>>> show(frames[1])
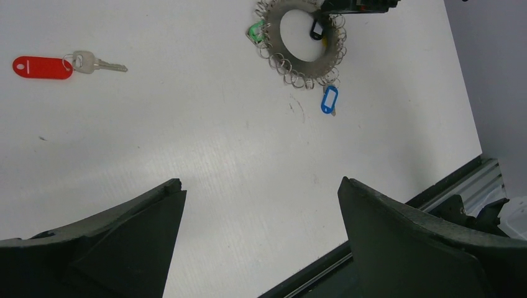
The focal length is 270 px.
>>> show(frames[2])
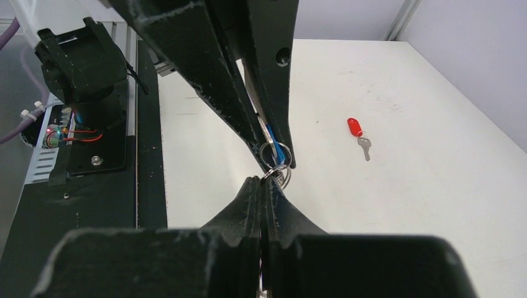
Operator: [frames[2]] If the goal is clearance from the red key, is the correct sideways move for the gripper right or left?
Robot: Left
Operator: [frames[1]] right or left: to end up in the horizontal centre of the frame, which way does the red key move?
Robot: Right
